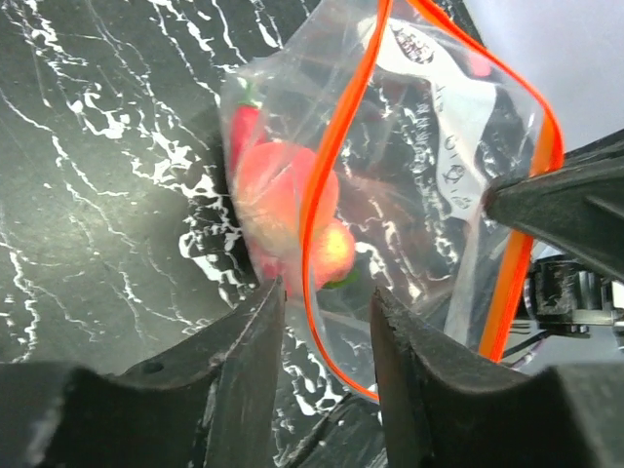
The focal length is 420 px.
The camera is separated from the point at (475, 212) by 18.3 centimetres.
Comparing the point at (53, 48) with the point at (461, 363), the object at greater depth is the point at (53, 48).
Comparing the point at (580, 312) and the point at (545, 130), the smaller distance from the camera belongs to the point at (545, 130).
